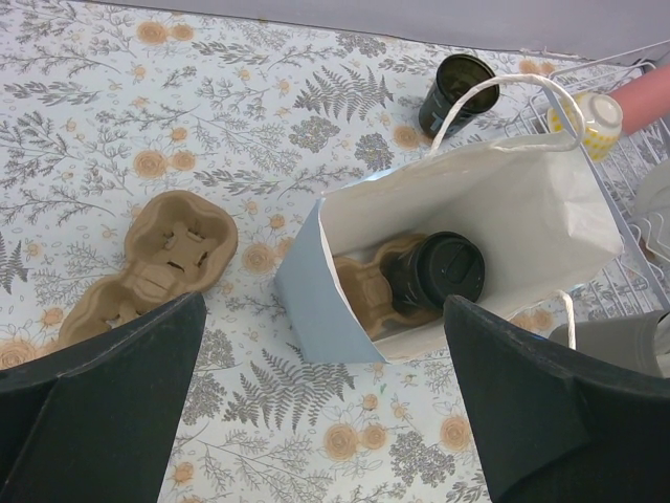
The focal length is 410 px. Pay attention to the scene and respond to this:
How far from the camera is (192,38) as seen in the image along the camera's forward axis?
0.580 metres

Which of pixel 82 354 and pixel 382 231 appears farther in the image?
pixel 382 231

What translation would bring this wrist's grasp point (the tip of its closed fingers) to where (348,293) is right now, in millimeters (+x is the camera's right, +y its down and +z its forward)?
(27, 28, 338)

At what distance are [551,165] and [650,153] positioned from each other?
1.816 feet

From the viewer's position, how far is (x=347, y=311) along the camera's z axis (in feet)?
0.855

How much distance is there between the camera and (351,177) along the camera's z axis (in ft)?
1.881

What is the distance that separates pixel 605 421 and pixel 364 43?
68.3cm

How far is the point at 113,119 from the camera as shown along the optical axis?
52.2 centimetres

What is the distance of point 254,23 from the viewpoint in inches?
24.03

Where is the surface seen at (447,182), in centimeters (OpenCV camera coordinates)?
(10.9, -6.5, 36.9)

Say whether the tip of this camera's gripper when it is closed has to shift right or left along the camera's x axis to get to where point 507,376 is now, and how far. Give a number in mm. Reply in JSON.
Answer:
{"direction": "right", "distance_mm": 45}

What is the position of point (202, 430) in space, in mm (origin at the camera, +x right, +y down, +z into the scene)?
(-137, 192, 448)

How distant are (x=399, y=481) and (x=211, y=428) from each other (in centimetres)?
22.6

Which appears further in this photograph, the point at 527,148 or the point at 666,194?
the point at 666,194

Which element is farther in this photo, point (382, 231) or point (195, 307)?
point (382, 231)

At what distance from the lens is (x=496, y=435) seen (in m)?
0.104

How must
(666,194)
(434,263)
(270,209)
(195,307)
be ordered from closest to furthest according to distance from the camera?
(195,307)
(434,263)
(270,209)
(666,194)

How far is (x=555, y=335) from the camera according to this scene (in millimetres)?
567

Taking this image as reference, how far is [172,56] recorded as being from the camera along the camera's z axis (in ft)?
1.854

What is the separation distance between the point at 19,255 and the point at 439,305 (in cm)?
46.5

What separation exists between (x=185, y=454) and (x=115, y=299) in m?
0.182

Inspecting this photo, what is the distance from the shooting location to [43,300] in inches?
17.67

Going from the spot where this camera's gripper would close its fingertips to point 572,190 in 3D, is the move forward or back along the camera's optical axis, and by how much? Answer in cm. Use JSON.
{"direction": "forward", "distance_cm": 17.9}

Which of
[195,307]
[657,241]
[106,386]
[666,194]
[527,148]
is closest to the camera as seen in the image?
[106,386]

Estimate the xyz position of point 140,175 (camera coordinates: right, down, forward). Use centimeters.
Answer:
(-23.2, -10.0, 51.0)

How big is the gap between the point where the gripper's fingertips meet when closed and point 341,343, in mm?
171

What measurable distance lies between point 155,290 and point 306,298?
16.3cm
